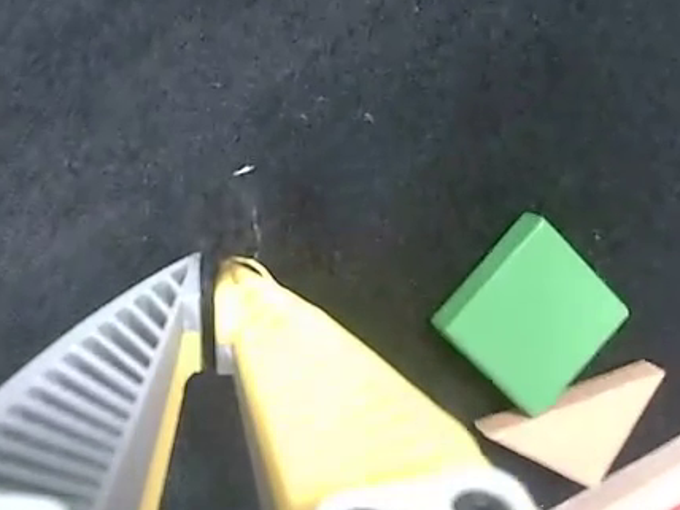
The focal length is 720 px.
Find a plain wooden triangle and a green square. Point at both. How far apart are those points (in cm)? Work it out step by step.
Plain wooden triangle: pixel (575, 439), depth ≈ 17.4 cm
Green square: pixel (534, 312), depth ≈ 16.5 cm
Difference in the image plane ≈ 3.5 cm
Depth difference = 17.4 − 16.5 = 0.9 cm
Straight-line distance = √(difference in the image plane² + depth difference²) = √(3.5² + 0.9²) = 3.6 cm
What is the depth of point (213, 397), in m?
0.163
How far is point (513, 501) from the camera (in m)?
0.073
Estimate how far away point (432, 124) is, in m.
0.165
